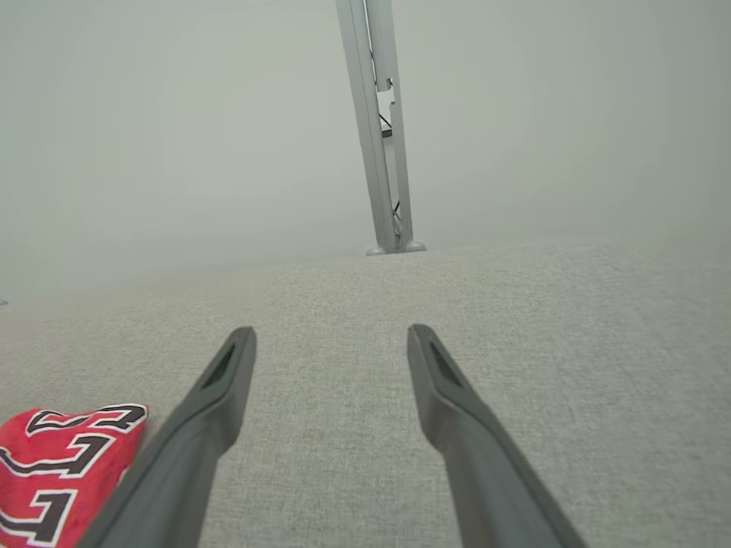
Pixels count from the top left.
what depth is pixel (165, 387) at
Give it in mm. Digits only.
253
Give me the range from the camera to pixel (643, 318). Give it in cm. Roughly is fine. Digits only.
25
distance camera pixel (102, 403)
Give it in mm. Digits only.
250
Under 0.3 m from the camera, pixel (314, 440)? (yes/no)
Yes
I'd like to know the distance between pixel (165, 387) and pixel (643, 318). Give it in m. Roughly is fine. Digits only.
0.32
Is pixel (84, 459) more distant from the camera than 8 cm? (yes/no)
Yes
